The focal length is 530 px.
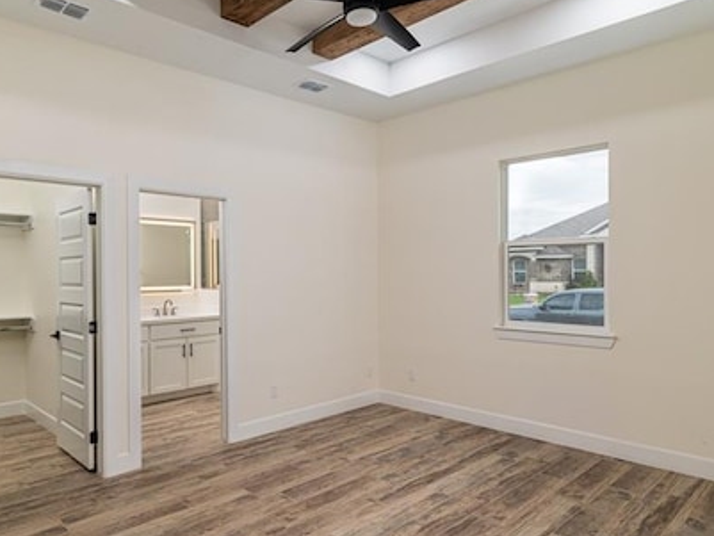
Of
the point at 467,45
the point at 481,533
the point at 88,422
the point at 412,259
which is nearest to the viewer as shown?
the point at 481,533

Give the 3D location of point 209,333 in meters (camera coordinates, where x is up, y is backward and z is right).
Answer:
(-0.79, -6.21, -1.79)

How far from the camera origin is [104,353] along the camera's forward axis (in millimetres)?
3707

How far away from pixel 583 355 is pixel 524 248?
103cm

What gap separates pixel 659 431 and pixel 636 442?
0.61ft

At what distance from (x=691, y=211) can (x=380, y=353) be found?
125 inches

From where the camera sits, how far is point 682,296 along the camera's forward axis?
13.4ft

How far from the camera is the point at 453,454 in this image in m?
4.33

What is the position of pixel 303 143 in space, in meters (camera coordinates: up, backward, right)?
(1.23, -5.20, -0.55)

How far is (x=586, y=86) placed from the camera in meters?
4.51

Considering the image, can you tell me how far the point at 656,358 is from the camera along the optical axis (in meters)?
4.20

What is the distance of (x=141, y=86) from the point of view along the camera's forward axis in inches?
154

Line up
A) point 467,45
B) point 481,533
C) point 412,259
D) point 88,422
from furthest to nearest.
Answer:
1. point 412,259
2. point 467,45
3. point 88,422
4. point 481,533

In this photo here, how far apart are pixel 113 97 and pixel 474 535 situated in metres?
3.75

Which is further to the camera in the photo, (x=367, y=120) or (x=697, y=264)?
(x=367, y=120)

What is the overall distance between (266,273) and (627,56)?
134 inches

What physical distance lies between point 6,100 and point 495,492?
4.11m

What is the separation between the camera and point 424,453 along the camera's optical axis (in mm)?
4349

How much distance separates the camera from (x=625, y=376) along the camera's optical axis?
14.2ft

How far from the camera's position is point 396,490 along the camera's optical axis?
361cm

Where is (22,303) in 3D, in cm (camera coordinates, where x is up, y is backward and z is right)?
(-37, -521, -350)

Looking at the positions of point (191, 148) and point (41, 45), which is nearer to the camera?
point (41, 45)

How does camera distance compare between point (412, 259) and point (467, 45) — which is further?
point (412, 259)
